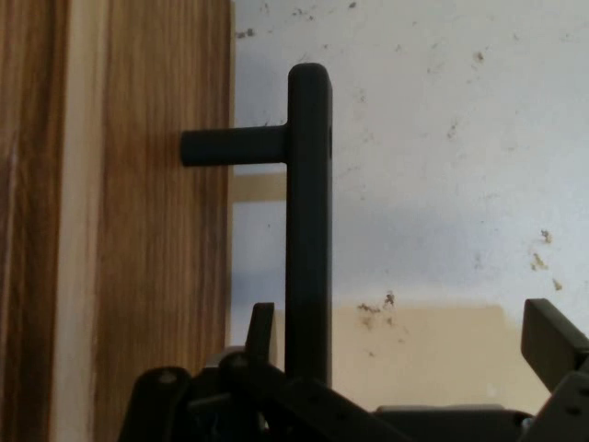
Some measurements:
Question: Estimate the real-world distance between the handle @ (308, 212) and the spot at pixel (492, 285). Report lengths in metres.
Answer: ~0.099 m

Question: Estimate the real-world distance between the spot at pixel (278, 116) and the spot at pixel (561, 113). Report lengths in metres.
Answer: ~0.126 m

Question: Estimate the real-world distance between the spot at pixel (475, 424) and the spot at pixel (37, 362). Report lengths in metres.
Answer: ~0.106 m

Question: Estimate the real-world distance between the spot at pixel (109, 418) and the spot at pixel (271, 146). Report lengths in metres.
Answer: ~0.101 m

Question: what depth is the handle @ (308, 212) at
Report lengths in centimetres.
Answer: ~19.0 cm

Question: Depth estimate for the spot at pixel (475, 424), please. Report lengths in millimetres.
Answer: ~106 mm

